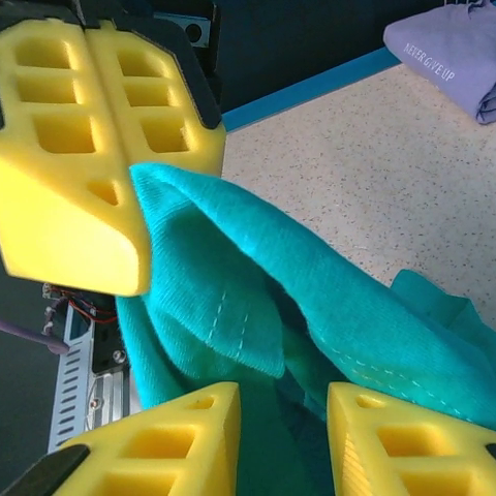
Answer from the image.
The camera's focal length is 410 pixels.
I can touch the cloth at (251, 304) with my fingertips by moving 7 mm to the left, 25 mm up and 3 mm forward.
